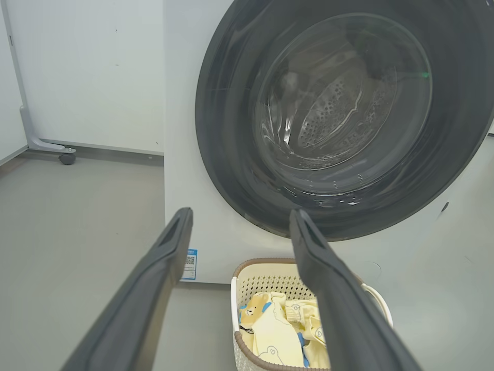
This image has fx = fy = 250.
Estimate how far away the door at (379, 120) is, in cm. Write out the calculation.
True size ≈ 48.9 cm
Endpoints: (195, 120), (492, 120)
Apparent size = 492 - 195 = 297 px
Depth = focal length × true size / apparent size = 250 × 48.9 / 297 = 41.2 cm
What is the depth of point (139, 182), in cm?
104.1
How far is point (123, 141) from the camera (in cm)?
110.2
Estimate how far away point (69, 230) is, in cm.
76.2
